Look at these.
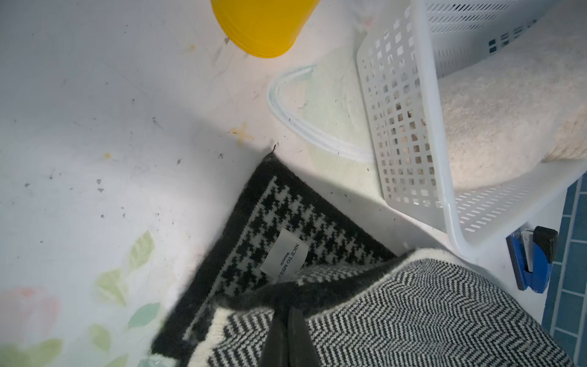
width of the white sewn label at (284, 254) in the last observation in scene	42 mm
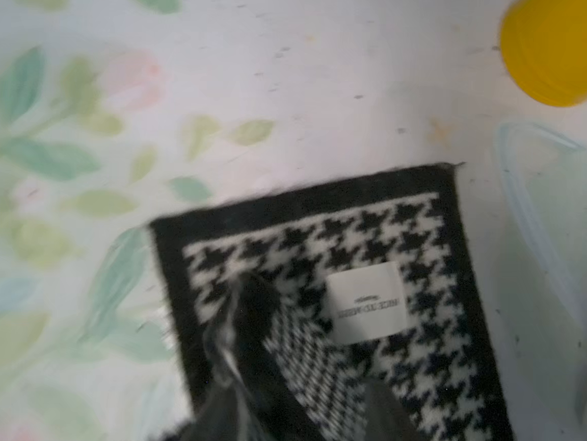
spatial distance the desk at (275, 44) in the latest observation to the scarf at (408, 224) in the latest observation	151 mm
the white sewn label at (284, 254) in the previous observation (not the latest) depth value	228 mm
